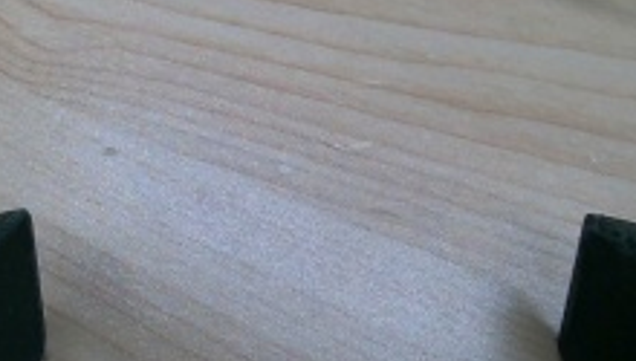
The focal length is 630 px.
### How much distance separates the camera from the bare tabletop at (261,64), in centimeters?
About 12.7 centimeters

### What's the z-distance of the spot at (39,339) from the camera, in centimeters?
About 9.2 centimeters

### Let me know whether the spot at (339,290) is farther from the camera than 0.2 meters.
No

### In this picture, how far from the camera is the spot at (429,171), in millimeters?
About 118 millimeters

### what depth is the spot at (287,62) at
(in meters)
About 0.128 meters

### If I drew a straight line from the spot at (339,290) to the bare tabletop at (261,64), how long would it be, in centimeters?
About 4.9 centimeters

